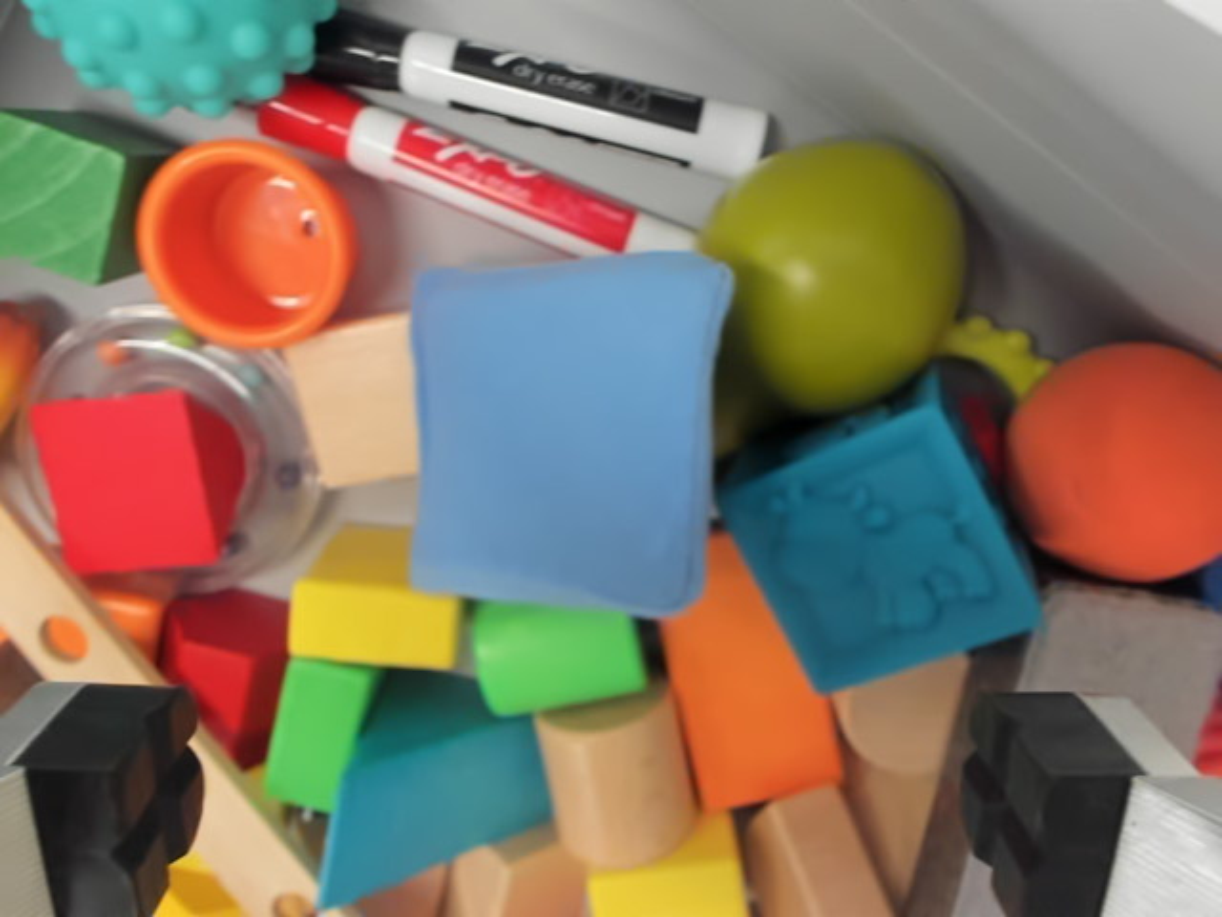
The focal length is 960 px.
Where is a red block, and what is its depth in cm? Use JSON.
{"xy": [146, 469], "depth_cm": 25.2}
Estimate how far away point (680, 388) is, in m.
0.19
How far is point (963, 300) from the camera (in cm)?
27.2
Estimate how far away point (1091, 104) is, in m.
0.17
